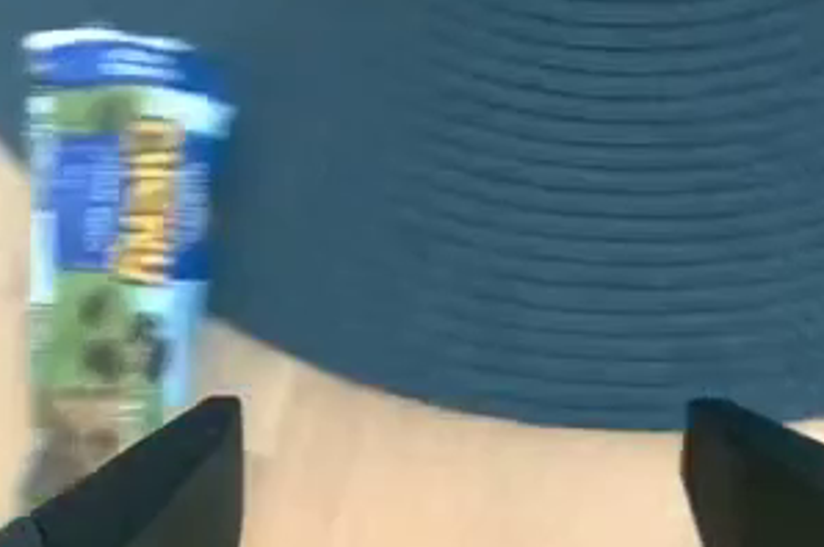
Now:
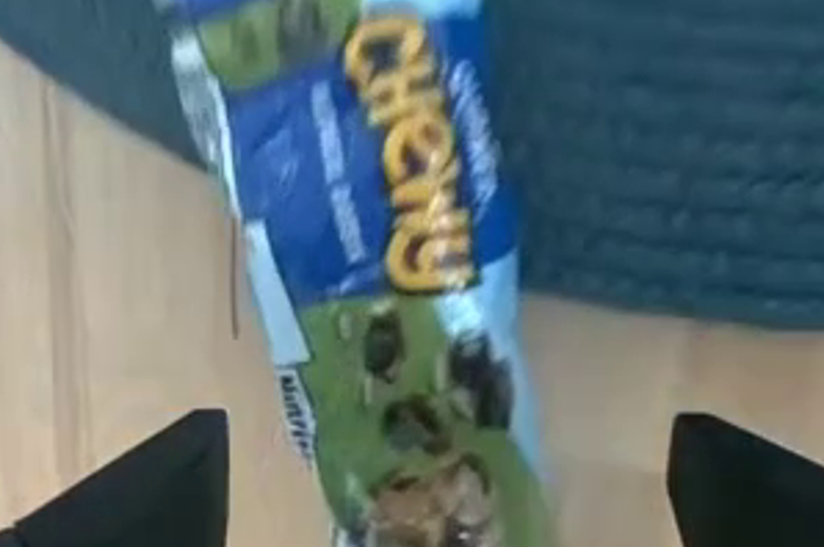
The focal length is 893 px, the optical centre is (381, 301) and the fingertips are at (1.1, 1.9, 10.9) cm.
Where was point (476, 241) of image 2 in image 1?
[175, 263]
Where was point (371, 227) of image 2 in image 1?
[107, 234]
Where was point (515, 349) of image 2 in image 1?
[182, 339]
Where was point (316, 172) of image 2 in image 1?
[87, 194]
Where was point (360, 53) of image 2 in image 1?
[135, 137]
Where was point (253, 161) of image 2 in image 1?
[59, 173]
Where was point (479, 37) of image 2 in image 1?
[218, 153]
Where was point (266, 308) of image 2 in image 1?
[34, 264]
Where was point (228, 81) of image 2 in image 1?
[60, 126]
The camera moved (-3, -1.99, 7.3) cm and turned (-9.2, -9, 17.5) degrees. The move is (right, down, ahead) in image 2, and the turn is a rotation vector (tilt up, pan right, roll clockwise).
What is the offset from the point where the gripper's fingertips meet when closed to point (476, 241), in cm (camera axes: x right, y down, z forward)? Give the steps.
Match in image 1: (175, 263)
Lens distortion: small
Corrected for the turn = (175, 263) rotated by (9.2, 9, -17.5) degrees = (291, 164)
Shift in x = 291 - 476 = -185 px
Pixels from centre = 291 - 381 = -90 px
Depth = (focal length * move right - pixels from centre * move ahead) / shift = (893 * (-3) - (-90) * 7.3) / (-185) = (-2679 - (-657)) / (-185) = -2022 / (-185) = 10.9 cm
Right of the camera = (x - centre x) * depth / focal length = (476 - 381) * 10.9 / 893 = 1.2 cm
Down from the camera = (y - centre y) * depth / focal length = (241 - 301) * 10.9 / 893 = -0.7 cm
Offset = (right, down, depth) - fingertips = (1.2, -0.7, 10.9) - (1.1, 1.9, 10.9) = (0.1, -2.6, 0.0) cm
Is that point where the fingertips would close? no
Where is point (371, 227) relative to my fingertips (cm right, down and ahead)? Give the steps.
Match in image 1: (107, 234)
Lens distortion: small
Corrected for the turn = (107, 234) rotated by (9.2, 9, -17.5) degrees = (221, 158)
Shift in x = 221 - 371 = -150 px
Pixels from centre = 221 - 381 = -160 px
Depth = (focal length * move right - pixels from centre * move ahead) / shift = (893 * (-3) - (-160) * 7.3) / (-150) = (-2679 - (-1168)) / (-150) = -1511 / (-150) = 10.1 cm
Right of the camera = (x - centre x) * depth / focal length = (371 - 381) * 10.1 / 893 = -0.1 cm
Down from the camera = (y - centre y) * depth / focal length = (227 - 301) * 10.1 / 893 = -0.8 cm
Offset = (right, down, depth) - fingertips = (-0.1, -0.8, 10.1) - (1.1, 1.9, 10.9) = (-1.2, -2.7, -0.8) cm
Is that point where the fingertips would close? no
